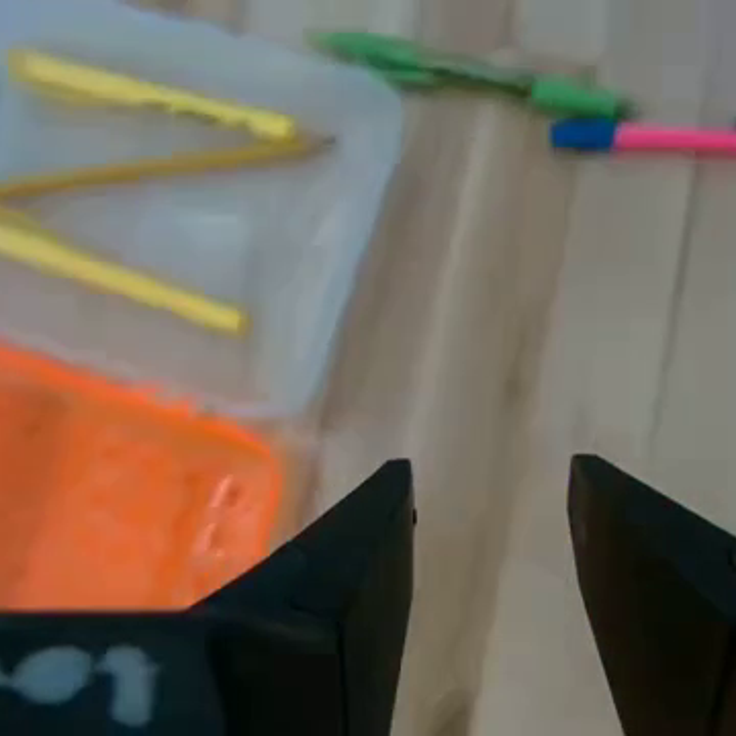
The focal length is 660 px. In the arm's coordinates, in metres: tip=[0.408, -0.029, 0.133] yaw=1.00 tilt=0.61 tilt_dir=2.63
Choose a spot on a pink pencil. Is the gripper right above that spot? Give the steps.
Pink pencil: pixel (577, 133)
Spot straight below the gripper: (484, 522)
Error right in the picture ~ 0.039 m
Error up in the picture ~ 0.149 m
Picture right, in the arm's axes = (cos(yaw), sin(yaw)) = (cos(1.00), sin(1.00)) = (0.540, 0.841)
Picture up, in the arm's axes = (-sin(yaw), cos(yaw)) = (-0.841, 0.540)
Move = error right * picture right + error up * picture up = 0.039 * (0.540, 0.841) + 0.149 * (-0.841, 0.540) = (-0.104, 0.113) m
Target = tip + move = (0.408, -0.029) + (-0.104, 0.113) = (0.304, 0.084) m
Length of the move = sqrt((-0.104)**2 + 0.113**2) = 0.154 m
Lined up (within 0.02 m)? 0.154 >= 0.02, so no
